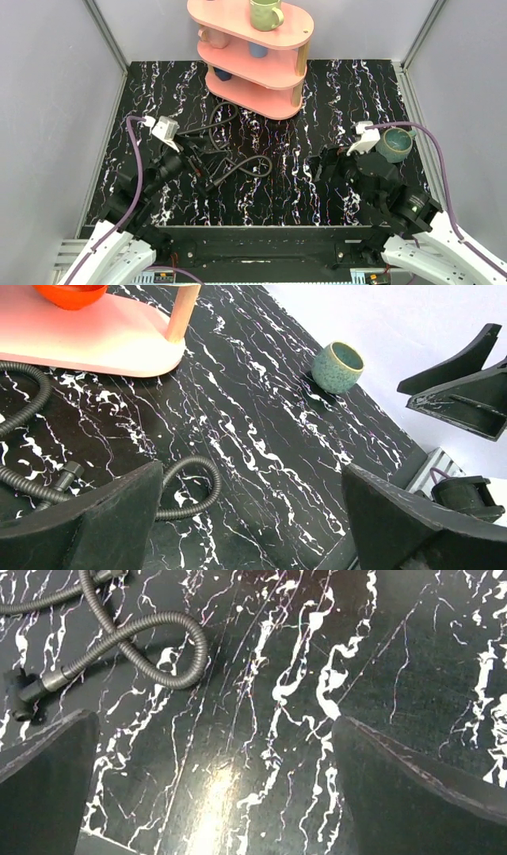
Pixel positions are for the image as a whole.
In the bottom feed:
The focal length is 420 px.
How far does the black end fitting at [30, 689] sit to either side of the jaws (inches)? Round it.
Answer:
8 left
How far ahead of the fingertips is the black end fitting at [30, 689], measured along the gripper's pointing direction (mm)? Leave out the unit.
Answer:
210
